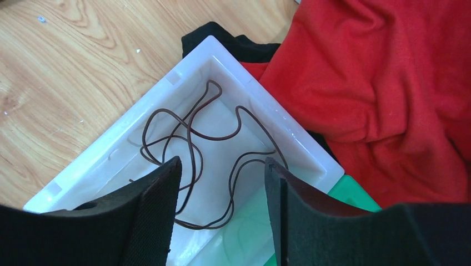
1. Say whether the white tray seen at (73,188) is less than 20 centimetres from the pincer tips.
Yes
